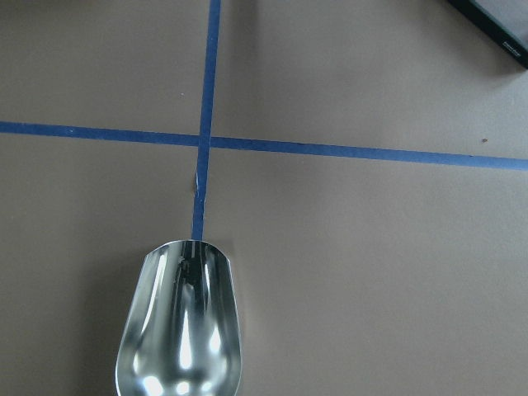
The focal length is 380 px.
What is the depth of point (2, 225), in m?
0.34
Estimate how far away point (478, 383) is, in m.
0.35
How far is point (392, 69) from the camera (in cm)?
35.7
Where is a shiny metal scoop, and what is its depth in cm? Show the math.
Pixel: (180, 342)
Edges: (128, 318), (237, 318)
Size in pixels = 237 − 128 = 109 px
True size ≈ 8.9 cm
Depth = focal length × true size ÷ size in pixels = 380 × 8.9 ÷ 109 = 31.0 cm
